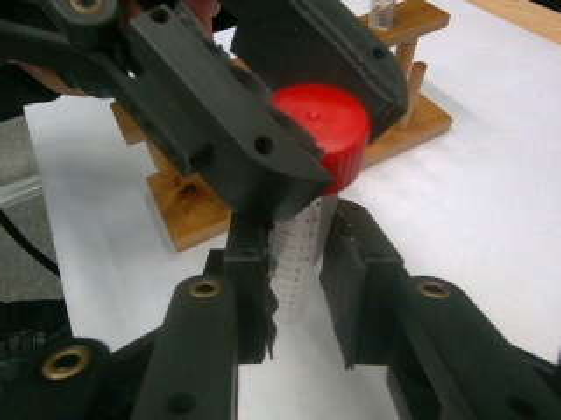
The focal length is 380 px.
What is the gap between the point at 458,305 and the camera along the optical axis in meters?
0.068

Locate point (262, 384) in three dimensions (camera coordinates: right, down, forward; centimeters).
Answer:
(-1.0, 9.5, 20.6)

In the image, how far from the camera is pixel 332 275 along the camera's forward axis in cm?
9.4

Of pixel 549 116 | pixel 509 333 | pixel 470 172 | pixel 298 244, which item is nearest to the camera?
pixel 298 244

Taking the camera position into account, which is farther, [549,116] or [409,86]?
[549,116]

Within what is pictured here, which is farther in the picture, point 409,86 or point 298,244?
point 409,86

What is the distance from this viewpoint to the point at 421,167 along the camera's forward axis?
301 millimetres

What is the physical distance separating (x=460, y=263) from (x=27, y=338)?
1.073 ft

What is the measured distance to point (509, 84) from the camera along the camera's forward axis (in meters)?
0.360

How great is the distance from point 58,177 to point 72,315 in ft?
0.438

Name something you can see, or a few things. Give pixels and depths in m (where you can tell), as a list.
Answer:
- wooden rack [191,205]: 0.265 m
- cap [323,132]
- tube [297,263]: 0.096 m

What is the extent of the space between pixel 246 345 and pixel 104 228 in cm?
23.1

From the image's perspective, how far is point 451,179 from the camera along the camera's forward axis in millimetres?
293

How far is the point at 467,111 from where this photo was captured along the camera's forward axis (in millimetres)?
340

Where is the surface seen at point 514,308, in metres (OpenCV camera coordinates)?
(0.137, 0.058, 0.230)

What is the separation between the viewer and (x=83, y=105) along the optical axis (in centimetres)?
36.8

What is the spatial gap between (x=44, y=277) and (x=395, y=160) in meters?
1.001

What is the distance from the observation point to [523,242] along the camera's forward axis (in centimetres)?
25.8
